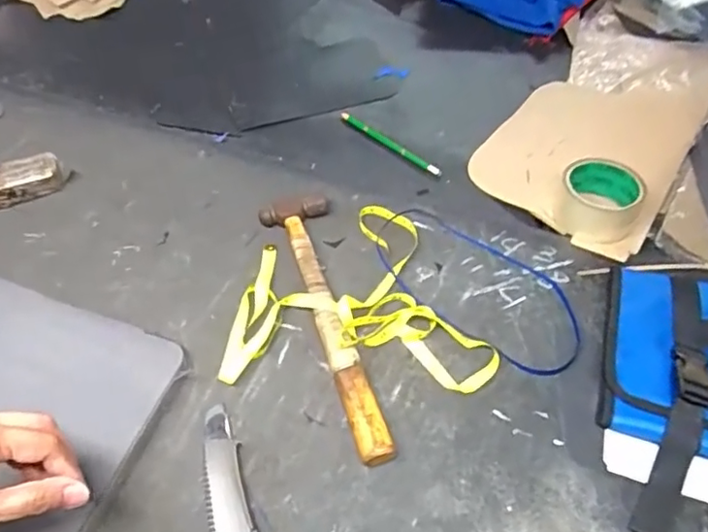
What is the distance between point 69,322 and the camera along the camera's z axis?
56.2cm

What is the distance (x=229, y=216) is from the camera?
0.666 m

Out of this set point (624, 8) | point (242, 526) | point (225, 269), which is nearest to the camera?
point (242, 526)

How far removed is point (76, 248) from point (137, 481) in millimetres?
275

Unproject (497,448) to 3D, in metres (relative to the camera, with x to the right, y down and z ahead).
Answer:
(0.125, 0.159, 0.524)

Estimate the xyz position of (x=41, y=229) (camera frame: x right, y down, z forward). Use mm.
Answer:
(-343, -40, 658)

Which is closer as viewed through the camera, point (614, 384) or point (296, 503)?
point (296, 503)

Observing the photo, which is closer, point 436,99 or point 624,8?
point 436,99

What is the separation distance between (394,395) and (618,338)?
8.47 inches

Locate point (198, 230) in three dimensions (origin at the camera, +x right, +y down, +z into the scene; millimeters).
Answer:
(-171, -39, 658)

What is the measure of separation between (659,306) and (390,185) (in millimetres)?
315

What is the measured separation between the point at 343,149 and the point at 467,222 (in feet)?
0.636

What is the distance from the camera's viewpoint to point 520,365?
0.570 metres

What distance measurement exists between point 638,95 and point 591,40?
15.9 cm

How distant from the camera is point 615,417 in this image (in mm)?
518

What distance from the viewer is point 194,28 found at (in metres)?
0.936

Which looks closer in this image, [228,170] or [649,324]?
[649,324]

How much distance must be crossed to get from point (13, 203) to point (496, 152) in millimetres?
583

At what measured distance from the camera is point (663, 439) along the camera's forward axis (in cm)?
51.0

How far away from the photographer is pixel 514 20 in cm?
95.4

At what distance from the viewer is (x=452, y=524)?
48.2 centimetres

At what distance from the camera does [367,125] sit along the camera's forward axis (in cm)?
79.4

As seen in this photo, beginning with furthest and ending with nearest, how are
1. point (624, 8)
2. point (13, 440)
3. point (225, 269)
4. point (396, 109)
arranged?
point (624, 8) > point (396, 109) > point (225, 269) > point (13, 440)
